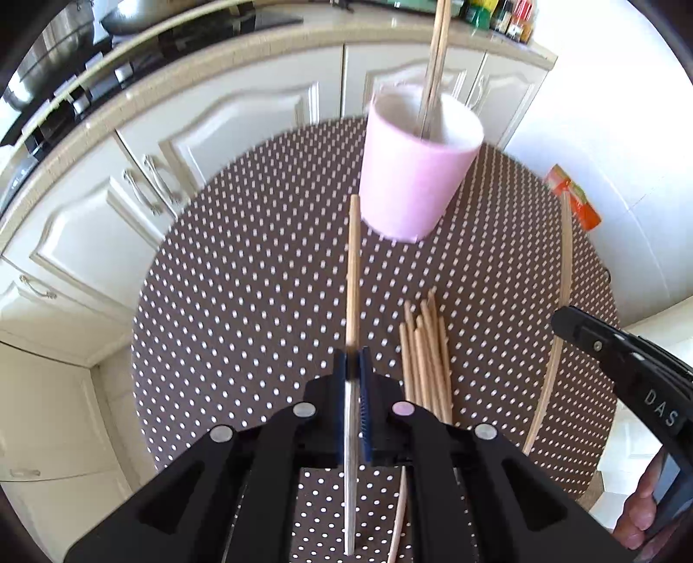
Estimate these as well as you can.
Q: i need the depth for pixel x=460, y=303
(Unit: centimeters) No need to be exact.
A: Roughly 21 centimeters
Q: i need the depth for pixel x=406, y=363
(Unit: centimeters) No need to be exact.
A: Roughly 19 centimeters
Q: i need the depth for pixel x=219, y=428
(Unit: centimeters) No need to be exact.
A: Roughly 6 centimeters
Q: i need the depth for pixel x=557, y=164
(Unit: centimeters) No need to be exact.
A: Roughly 69 centimeters
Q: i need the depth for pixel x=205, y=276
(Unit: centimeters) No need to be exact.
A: Roughly 21 centimeters
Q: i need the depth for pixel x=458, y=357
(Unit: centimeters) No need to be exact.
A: Roughly 20 centimeters
